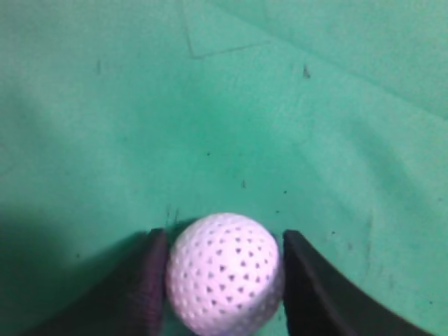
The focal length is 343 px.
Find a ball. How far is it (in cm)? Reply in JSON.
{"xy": [224, 273], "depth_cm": 9.8}
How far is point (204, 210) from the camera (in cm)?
13.3
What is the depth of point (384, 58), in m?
0.131
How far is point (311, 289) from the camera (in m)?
0.083
